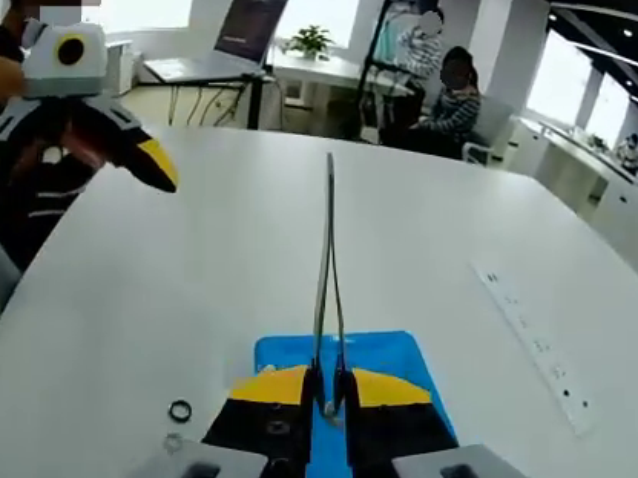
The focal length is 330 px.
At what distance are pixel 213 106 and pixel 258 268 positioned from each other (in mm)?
3532

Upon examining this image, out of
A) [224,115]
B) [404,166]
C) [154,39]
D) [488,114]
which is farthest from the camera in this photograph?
[154,39]

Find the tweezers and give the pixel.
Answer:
(330, 265)

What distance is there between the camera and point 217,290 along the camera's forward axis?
12.26 inches

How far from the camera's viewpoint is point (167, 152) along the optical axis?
0.543 m

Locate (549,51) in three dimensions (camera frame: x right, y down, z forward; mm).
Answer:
(3558, -2882, 3429)

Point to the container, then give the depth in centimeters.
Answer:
[399, 353], 24.3 centimeters

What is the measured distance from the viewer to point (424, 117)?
7.085 ft

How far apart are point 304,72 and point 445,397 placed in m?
2.136

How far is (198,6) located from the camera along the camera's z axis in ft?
10.683

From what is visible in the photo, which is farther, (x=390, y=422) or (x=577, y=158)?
(x=577, y=158)

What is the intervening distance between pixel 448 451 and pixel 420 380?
0.175 metres

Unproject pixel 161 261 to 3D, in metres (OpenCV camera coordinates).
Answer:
(-0.172, 0.026, 0.325)

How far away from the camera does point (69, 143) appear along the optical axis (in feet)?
0.742

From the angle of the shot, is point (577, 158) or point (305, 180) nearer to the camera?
point (305, 180)

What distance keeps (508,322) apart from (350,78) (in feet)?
6.651

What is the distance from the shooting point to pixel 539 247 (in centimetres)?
51.9

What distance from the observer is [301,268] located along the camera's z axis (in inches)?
14.27

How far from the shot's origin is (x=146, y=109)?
2.949m
